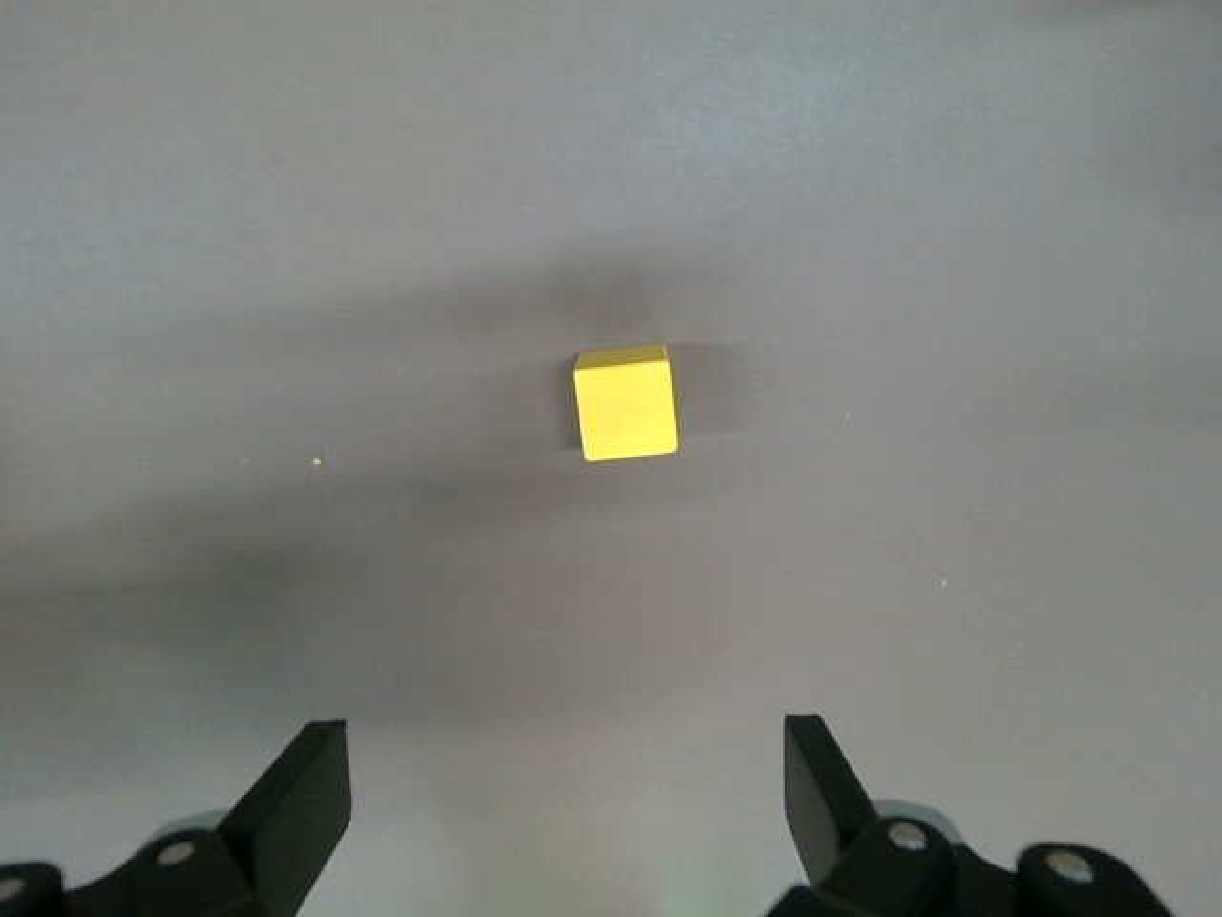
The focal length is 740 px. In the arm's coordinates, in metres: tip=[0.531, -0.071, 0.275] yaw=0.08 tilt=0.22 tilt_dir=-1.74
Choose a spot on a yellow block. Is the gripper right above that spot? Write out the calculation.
Yellow block: at (625, 405)
Where the gripper would land: (613, 431)
Error right in the image ≈ 0.006 m
Error up in the image ≈ 0.014 m
Image right, in the arm's axes = (cos(yaw), sin(yaw)) = (cos(0.08), sin(0.08)) = (0.997, 0.080)
Image up, in the arm's axes = (-sin(yaw), cos(yaw)) = (-0.080, 0.997)
Move = error right × image right + error up × image up = 0.006 × (0.997, 0.080) + 0.014 × (-0.080, 0.997) = (0.005, 0.014) m
Target = tip + move = (0.531, -0.071) + (0.005, 0.014) = (0.536, -0.057) m
Distance to move = √(0.005² + 0.014²) = 0.015 m
Lined up (within 0.02 m)? 0.015 < 0.02, so yes
